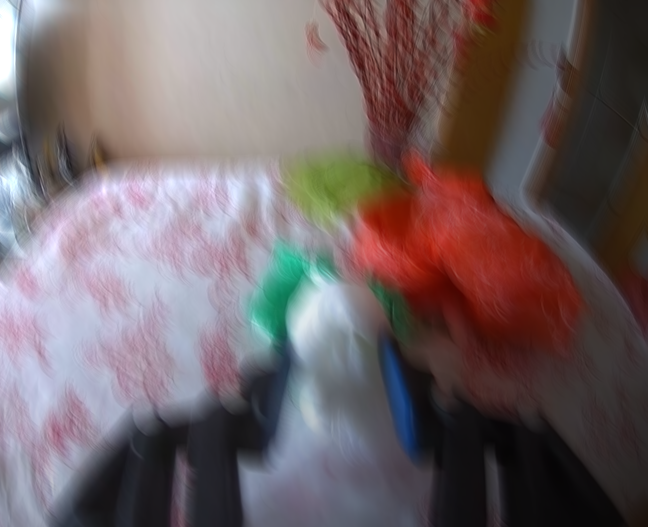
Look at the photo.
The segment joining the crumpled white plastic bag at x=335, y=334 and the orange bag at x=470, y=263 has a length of 3.2 in.
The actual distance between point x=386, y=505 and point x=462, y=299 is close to 5.8 in.
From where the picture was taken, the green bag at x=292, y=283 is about 6.5 in away.
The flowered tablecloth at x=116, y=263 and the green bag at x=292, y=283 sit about 5.6 in from each other.
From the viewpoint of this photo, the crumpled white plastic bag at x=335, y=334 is 4.3 in away.
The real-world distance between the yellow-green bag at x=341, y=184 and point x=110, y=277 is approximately 7.0 in.
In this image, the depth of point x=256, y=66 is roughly 22.7 in.
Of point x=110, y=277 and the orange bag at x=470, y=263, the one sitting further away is point x=110, y=277.
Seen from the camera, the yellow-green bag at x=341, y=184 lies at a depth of 7.5 in.
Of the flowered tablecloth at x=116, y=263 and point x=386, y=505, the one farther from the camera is the flowered tablecloth at x=116, y=263.
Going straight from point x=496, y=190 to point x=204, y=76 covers 34.6 in.
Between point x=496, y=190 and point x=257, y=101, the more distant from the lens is point x=496, y=190.
